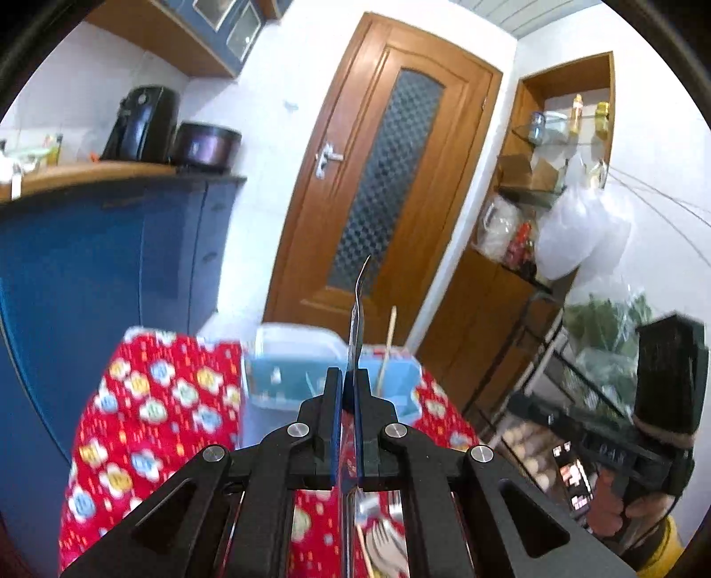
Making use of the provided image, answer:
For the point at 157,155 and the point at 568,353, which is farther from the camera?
the point at 157,155

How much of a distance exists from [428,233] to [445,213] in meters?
0.15

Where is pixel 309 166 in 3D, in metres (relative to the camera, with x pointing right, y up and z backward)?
(-0.194, 0.665, -1.201)

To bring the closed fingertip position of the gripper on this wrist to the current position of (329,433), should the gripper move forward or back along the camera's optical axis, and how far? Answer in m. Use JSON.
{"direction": "back", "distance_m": 0.050}

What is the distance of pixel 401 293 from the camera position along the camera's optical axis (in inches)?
60.12

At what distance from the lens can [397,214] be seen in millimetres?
1350

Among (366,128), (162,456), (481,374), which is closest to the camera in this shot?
(162,456)

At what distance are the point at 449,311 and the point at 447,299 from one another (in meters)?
0.07

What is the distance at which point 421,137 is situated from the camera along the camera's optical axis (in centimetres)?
118.2

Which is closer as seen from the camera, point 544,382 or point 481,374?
point 544,382

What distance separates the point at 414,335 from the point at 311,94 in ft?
4.83

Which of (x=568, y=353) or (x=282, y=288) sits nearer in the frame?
(x=568, y=353)

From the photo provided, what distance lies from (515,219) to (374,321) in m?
0.95

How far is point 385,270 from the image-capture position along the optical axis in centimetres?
147.0

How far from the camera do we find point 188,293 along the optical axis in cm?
100.3

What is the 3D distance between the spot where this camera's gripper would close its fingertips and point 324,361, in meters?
0.14

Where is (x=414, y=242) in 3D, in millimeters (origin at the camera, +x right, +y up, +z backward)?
(343, 332, -1415)

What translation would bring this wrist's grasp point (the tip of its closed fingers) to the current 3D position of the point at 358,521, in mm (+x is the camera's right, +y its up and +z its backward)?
(9, -195, -95)

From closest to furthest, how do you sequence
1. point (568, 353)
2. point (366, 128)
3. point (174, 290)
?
point (568, 353) → point (174, 290) → point (366, 128)

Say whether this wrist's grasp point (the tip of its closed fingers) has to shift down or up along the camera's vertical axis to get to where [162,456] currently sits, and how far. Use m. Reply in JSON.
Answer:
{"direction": "down", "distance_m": 0.131}

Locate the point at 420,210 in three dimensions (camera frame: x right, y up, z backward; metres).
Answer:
(0.369, 0.490, -1.347)

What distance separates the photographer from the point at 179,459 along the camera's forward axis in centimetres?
22.2

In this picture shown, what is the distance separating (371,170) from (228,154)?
0.68m

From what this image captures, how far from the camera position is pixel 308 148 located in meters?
1.16

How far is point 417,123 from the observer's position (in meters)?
1.15

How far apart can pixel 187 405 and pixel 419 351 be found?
4.441 ft

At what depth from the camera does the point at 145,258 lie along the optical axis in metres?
0.61
